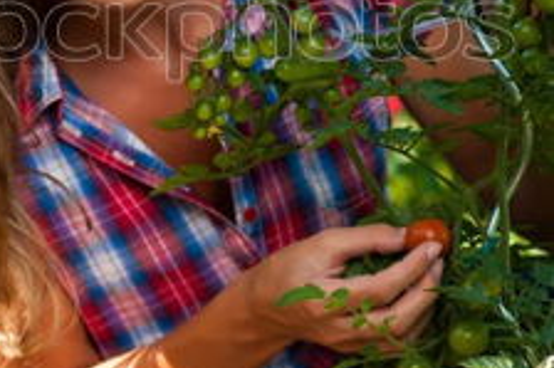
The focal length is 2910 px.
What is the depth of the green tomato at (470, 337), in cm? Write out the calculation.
Opposite edges: (446, 339), (489, 339)
Real size ≈ 2.6 cm
Size in pixels = 489 − 446 = 43 px
Distance = focal length × real size ÷ size in pixels = 2910 × 2.6 ÷ 43 = 176.0 cm
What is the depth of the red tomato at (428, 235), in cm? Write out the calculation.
Opposite edges: (405, 236), (451, 236)
Real size ≈ 3.0 cm
Size in pixels = 451 − 405 = 46 px
Distance = focal length × real size ÷ size in pixels = 2910 × 3.0 ÷ 46 = 189.8 cm
